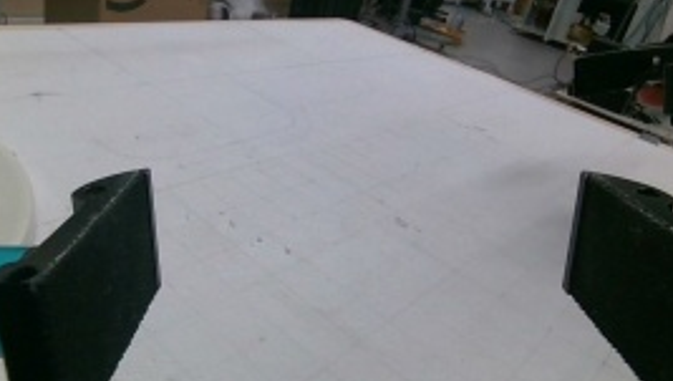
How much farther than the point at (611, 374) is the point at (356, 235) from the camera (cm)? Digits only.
4.4
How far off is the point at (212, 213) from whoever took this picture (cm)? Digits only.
26.0
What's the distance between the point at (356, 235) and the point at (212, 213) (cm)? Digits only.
7.1
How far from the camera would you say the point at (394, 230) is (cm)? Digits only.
28.6
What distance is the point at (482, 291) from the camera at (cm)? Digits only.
25.8
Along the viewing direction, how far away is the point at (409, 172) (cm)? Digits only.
35.3
